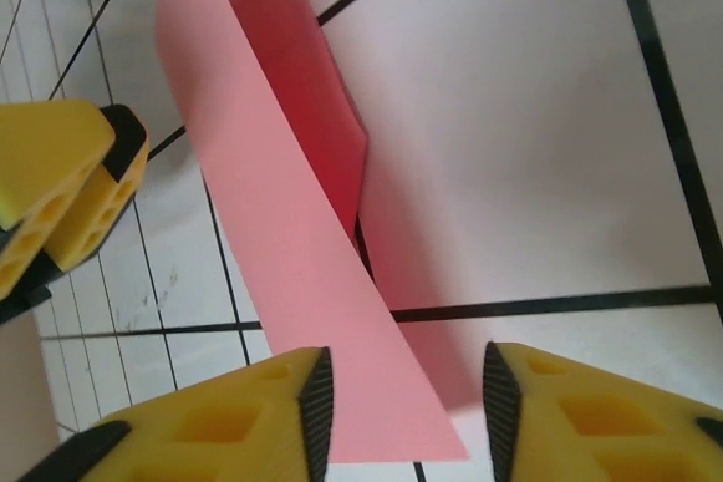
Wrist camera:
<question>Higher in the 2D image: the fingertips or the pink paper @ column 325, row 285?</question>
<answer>The pink paper @ column 325, row 285.</answer>
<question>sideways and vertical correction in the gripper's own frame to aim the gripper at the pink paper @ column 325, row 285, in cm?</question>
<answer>2.7 cm to the left, then 3.1 cm down.</answer>
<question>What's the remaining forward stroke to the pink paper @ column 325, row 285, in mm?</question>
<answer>65 mm.</answer>
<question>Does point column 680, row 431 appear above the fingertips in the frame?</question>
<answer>No.</answer>
